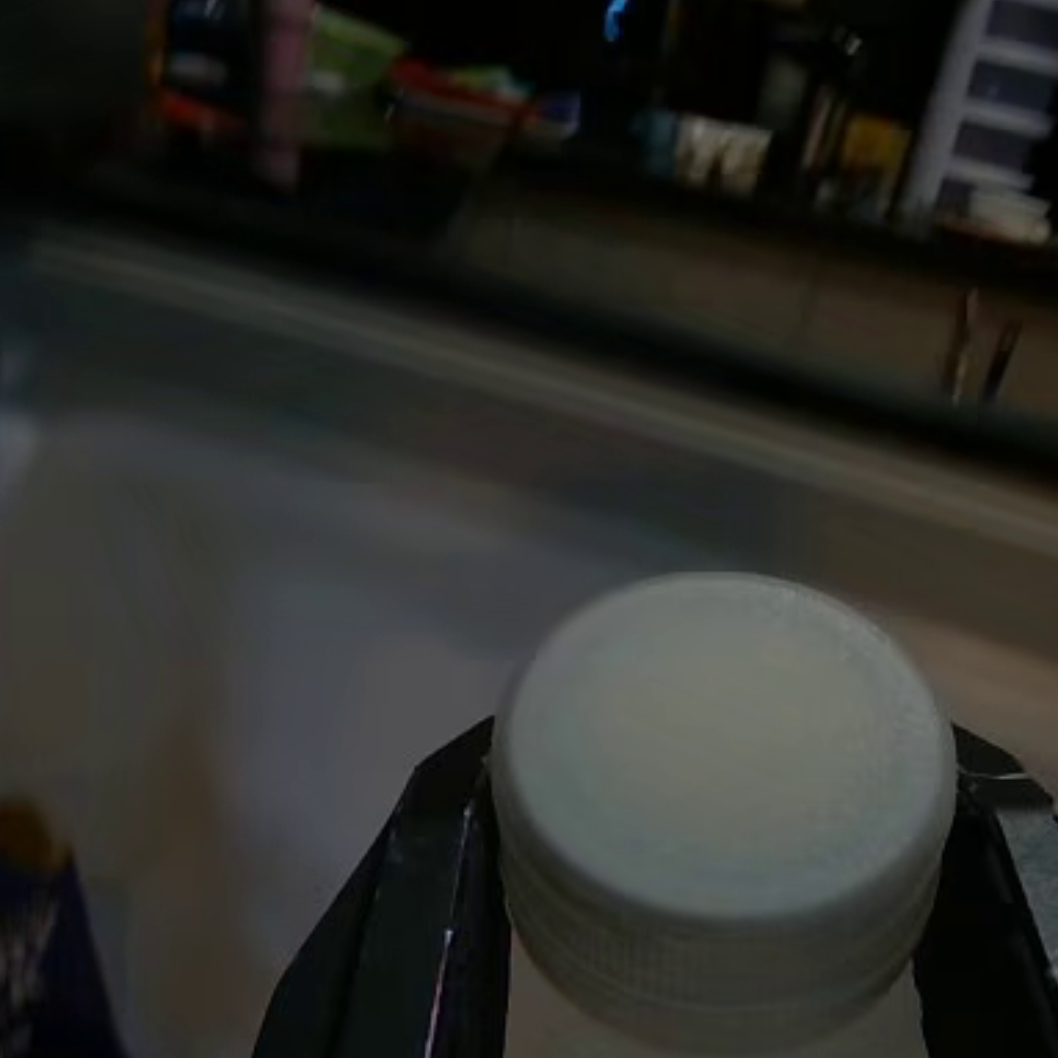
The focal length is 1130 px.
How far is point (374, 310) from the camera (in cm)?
17.4
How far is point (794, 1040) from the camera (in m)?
0.08
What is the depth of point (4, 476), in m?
0.18
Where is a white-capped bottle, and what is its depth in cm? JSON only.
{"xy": [722, 824], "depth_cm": 8.2}
